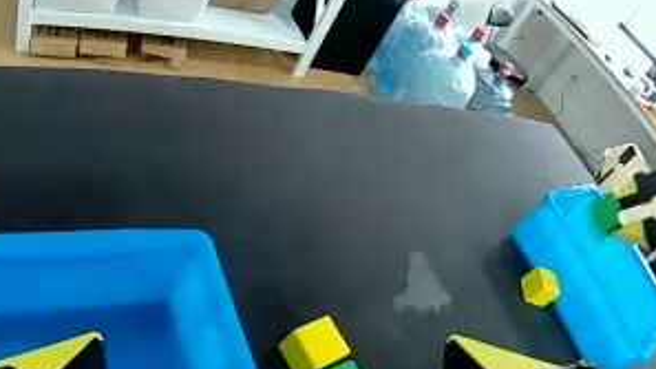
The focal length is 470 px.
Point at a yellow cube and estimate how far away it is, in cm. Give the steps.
Pixel: (312, 345)
Edge pixels: (287, 361), (340, 332)
Size in the image = √((340 − 287)² + (361 − 332)²) = 60 px
Actual size ≈ 3.9 cm
Depth = focal length × actual size ÷ size in the image = 470 × 3.9 ÷ 60 = 30.6 cm
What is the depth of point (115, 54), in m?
1.55
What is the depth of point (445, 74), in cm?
170.2
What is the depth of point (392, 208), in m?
0.45
